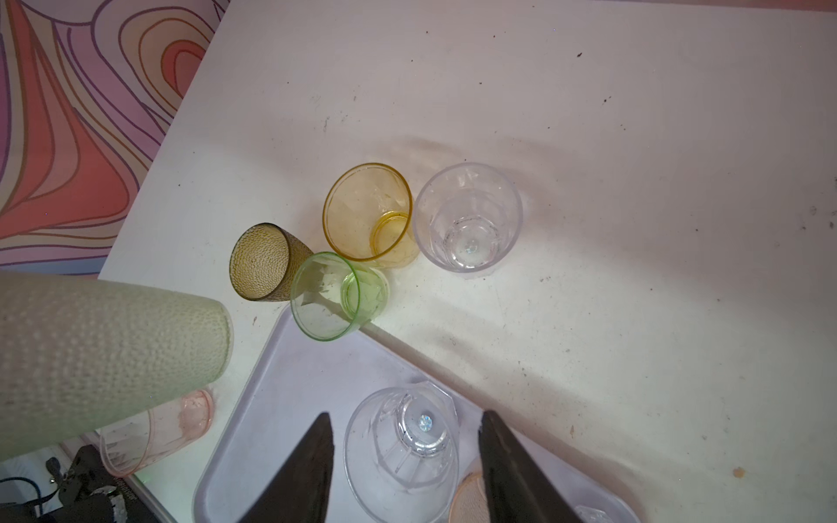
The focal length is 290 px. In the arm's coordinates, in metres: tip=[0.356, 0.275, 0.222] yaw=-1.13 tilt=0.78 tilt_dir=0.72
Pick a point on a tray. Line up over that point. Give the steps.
Tray: at (309, 376)
Spot straight below the gripper: (461, 376)
Error right in the image ≈ -0.170 m
Error up in the image ≈ -0.004 m
Image right, in the arm's axes = (cos(yaw), sin(yaw)) = (cos(-1.13), sin(-1.13)) = (0.427, -0.904)
Image up, in the arm's axes = (-sin(yaw), cos(yaw)) = (0.904, 0.427)
Move = error right × image right + error up × image up = -0.170 × (0.427, -0.904) + (-0.004) × (0.904, 0.427) = (-0.076, 0.152) m
New position = tip + move = (0.356, 0.275) + (-0.076, 0.152) = (0.280, 0.427) m
Distance to move = √((-0.076)² + 0.152²) = 0.170 m
Lined up before moving (within 0.02 m)? 0.170 ≥ 0.02, so no
